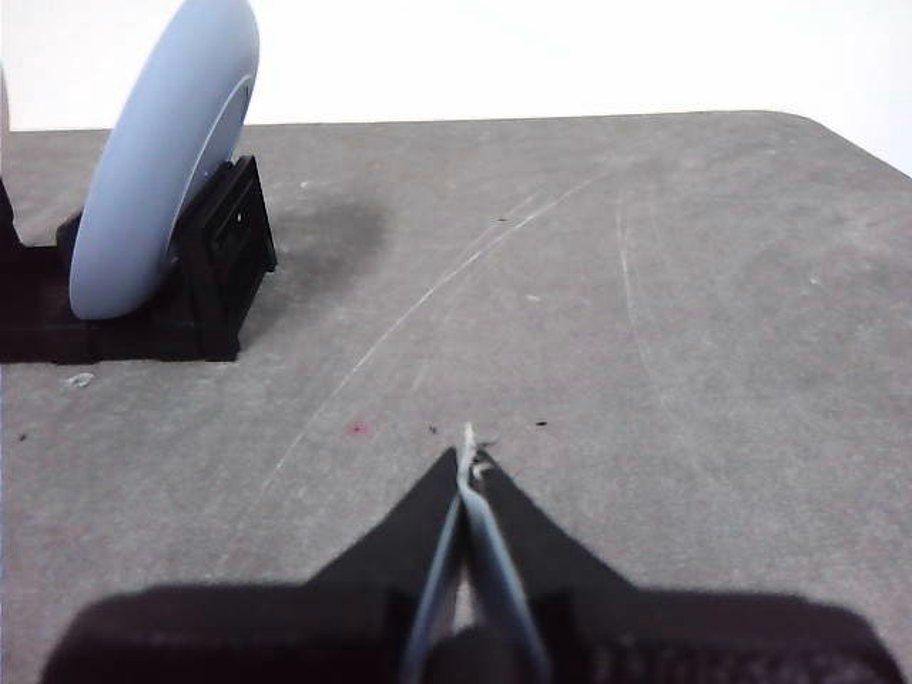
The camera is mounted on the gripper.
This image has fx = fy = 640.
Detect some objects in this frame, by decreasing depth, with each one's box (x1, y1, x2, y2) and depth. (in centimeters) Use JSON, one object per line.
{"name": "black plastic stand", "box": [0, 157, 276, 363], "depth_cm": 35.1}
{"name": "light blue frisbee", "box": [70, 0, 259, 319], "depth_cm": 27.5}

